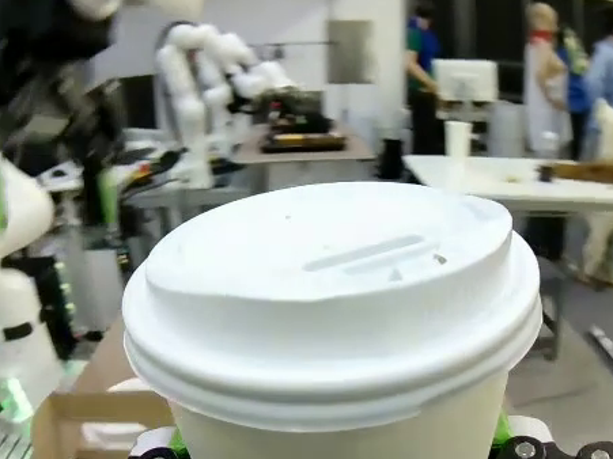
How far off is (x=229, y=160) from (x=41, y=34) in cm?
242.0

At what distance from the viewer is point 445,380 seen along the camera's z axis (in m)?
0.066

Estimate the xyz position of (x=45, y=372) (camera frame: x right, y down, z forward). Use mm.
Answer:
(-456, 244, 755)

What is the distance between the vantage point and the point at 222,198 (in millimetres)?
2115

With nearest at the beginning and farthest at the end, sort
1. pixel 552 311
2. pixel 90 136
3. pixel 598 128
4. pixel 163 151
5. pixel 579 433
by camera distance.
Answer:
pixel 90 136 < pixel 579 433 < pixel 552 311 < pixel 598 128 < pixel 163 151

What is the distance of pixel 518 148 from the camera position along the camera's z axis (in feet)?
14.236

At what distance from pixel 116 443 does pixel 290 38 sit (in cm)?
600.2

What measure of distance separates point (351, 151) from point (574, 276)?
183.1 centimetres

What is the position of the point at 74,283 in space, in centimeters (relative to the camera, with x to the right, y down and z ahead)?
(-117.0, 25.9, 229.9)

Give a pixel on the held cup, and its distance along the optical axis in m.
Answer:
(335, 325), 0.066 m

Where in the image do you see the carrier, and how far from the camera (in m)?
(82,428), 0.295 m

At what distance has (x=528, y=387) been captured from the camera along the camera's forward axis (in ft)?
6.213

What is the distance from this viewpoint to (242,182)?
2227 millimetres

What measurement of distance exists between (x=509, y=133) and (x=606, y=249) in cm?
192.8

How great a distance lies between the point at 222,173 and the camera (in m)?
2.395

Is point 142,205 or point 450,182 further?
point 142,205

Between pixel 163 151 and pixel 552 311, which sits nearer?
pixel 552 311

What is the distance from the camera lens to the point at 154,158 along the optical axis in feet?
8.592

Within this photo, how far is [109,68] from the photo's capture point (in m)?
5.735
